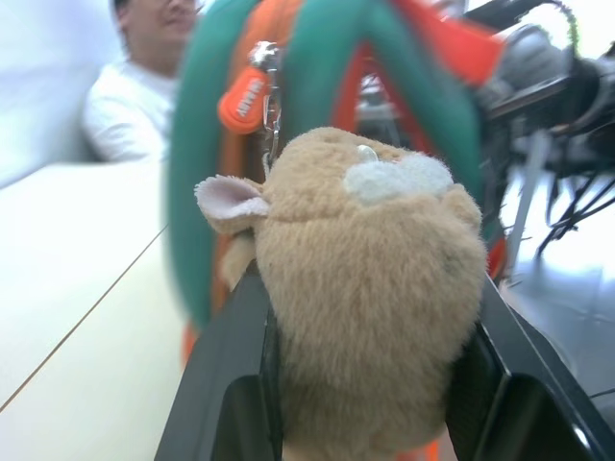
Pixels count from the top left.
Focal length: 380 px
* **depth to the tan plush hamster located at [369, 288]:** 6.2 centimeters.
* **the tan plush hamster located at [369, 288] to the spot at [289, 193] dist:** 2.4 centimeters.
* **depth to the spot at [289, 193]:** 7.3 centimeters.
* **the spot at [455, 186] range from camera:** 7.6 centimeters.
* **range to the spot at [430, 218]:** 6.5 centimeters.
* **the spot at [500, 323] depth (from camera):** 6.3 centimeters.
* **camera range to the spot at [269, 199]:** 7.7 centimeters.
